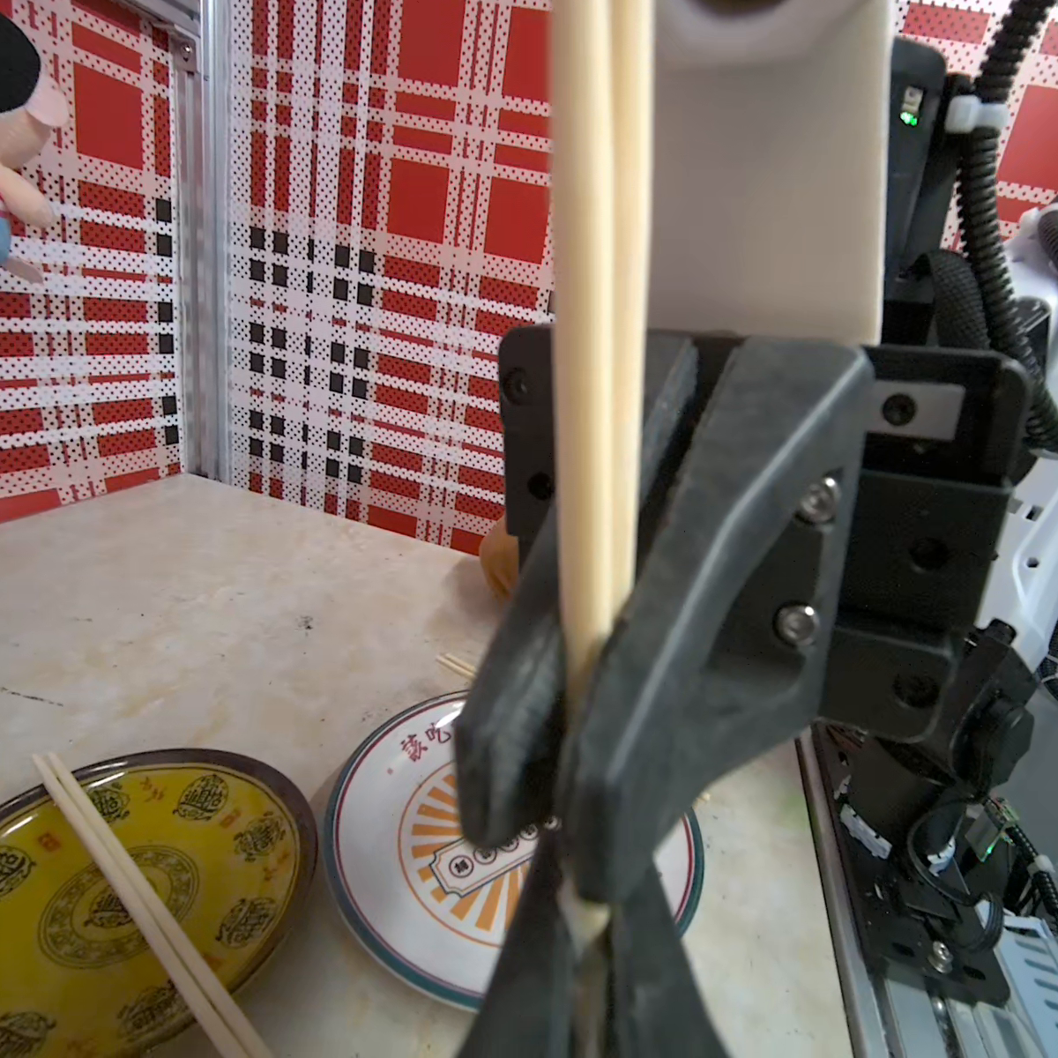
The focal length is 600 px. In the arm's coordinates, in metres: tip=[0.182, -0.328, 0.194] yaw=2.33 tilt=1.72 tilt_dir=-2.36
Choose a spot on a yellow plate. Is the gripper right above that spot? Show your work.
Yellow plate: at (3, 960)
Where the gripper would land: (586, 859)
Error right in the image ≈ -0.195 m
Error up in the image ≈ 0.095 m (measured parallel to the ground, though from here the point appears below the landing spot)
Image right, in the arm's axes = (cos(yaw), sin(yaw)) = (cos(2.33), sin(2.33)) = (-0.688, 0.725)
Image up, in the arm's axes = (-sin(yaw), cos(yaw)) = (-0.725, -0.688)
Move = error right × image right + error up × image up = -0.195 × (-0.688, 0.725) + 0.095 × (-0.725, -0.688) = (0.065, -0.207) m
Target = tip + move = (0.182, -0.328) + (0.065, -0.207) = (0.247, -0.535) m
Length of the move = √(0.065² + (-0.207)²) = 0.217 m
Lined up (within 0.02 m)? 0.217 ≥ 0.02, so no
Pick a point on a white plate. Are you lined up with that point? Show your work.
White plate: at (427, 894)
Where the gripper would land: (586, 859)
Error right in the image ≈ -0.043 m
Error up in the image ≈ 0.145 m (measured parallel to the ground, though from here the point appears below the landing spot)
Image right, in the arm's axes = (cos(yaw), sin(yaw)) = (cos(2.33), sin(2.33)) = (-0.688, 0.725)
Image up, in the arm's axes = (-sin(yaw), cos(yaw)) = (-0.725, -0.688)
Move = error right × image right + error up × image up = -0.043 × (-0.688, 0.725) + 0.145 × (-0.725, -0.688) = (-0.076, -0.131) m
Target = tip + move = (0.182, -0.328) + (-0.076, -0.131) = (0.106, -0.459) m
Length of the move = √((-0.076)² + (-0.131)²) = 0.151 m
Lined up (within 0.02 m)? 0.151 ≥ 0.02, so no
